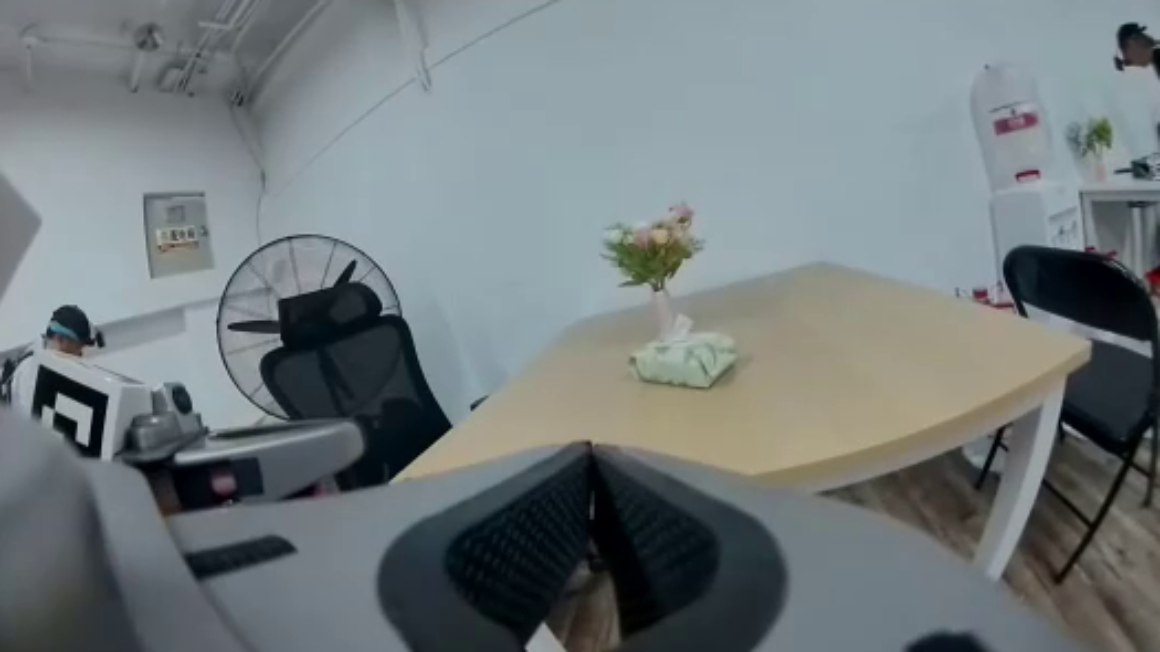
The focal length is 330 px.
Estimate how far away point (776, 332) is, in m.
0.619
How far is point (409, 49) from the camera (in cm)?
135.2
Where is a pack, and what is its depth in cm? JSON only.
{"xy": [686, 361], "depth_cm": 50.9}
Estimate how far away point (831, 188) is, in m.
1.101
